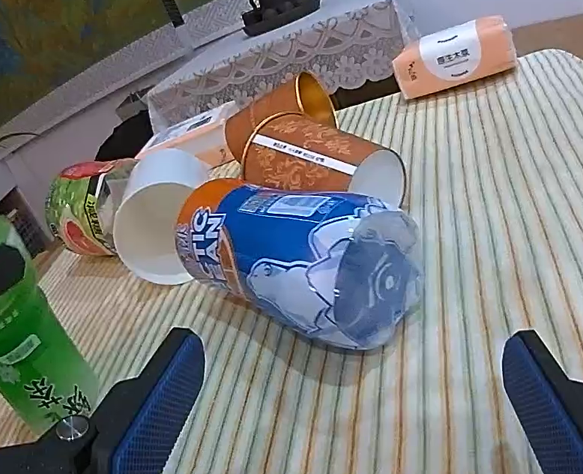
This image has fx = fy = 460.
Question: From this vantage point, how far off is the tissue pack near (x=458, y=58)? Tell me briefly.
Answer: Around 36.8 centimeters.

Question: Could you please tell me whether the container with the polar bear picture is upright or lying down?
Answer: Lying on its side

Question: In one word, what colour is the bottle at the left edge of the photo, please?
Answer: Green

Question: I'd like to know which is nearer the camera: the spot at pixel (x=176, y=6) or the spot at pixel (x=458, y=40). Answer in a sentence.
Answer: The spot at pixel (x=458, y=40) is in front.

Question: Is the separation between the striped cloth near (x=574, y=290) and the camera under 30 centimeters?
Answer: Yep

Question: What is the depth value of the spot at pixel (x=445, y=276)? Answer in a sentence.
Answer: I'd say 21.8 centimeters.

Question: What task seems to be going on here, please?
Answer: Picking up items from a table

